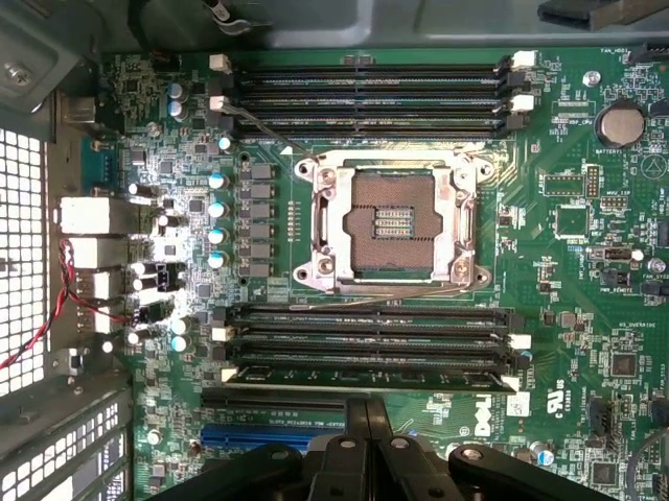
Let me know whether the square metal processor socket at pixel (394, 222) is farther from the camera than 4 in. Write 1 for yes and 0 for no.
1
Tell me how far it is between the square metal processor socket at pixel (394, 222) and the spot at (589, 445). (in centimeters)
around 15.5 cm
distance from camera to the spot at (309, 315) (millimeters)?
around 219 mm
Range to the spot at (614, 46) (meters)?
around 0.206 m
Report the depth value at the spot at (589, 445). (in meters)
around 0.213 m
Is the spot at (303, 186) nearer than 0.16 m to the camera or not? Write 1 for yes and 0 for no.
0
